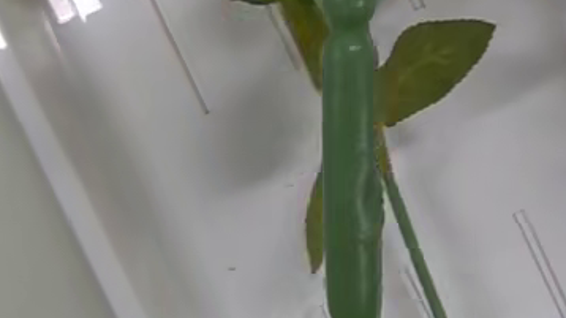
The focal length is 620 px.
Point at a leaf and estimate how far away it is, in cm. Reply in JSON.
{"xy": [419, 67], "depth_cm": 23.6}
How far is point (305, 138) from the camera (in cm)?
28.8
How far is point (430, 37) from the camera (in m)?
0.234
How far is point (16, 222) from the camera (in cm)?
30.1
